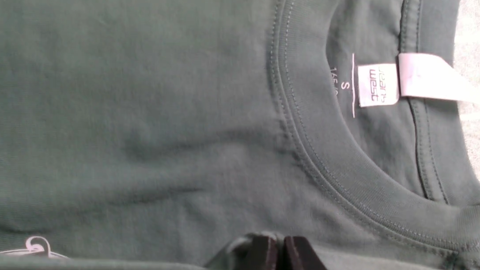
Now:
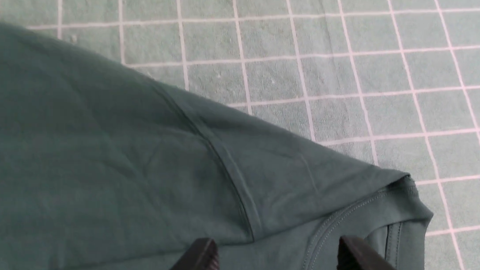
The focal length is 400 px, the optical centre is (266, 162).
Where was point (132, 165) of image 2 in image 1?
out of view
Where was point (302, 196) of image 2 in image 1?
out of view
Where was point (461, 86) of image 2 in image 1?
out of view
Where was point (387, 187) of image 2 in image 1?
out of view
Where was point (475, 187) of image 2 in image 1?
out of view
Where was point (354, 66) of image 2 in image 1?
out of view
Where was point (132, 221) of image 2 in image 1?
out of view
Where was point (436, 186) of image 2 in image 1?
out of view
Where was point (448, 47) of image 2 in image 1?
out of view
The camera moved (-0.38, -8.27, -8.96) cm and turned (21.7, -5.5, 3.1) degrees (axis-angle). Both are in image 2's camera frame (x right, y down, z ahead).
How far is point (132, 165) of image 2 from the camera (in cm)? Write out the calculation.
In image 1: out of view, so can't triangulate
Depth by eye ≈ 29.7 cm
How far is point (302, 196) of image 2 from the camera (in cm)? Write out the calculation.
In image 1: out of view, so can't triangulate
Depth by eye ≈ 30.7 cm
